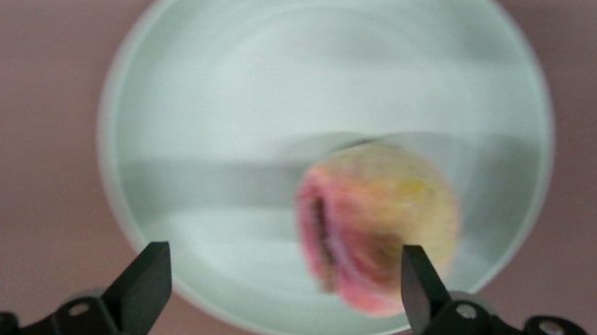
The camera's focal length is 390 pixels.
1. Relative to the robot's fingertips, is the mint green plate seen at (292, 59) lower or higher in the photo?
Higher.
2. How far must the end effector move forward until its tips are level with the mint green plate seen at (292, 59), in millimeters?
54 mm.
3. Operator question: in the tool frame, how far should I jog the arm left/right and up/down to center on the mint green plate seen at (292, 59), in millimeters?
1 mm left, 81 mm up.
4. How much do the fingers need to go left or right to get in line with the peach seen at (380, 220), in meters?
0.041 m right.
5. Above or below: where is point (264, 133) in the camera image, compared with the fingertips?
Above.
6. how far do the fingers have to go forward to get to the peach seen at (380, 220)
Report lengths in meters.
0.020 m.
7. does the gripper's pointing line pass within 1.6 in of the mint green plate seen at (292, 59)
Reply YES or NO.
NO.
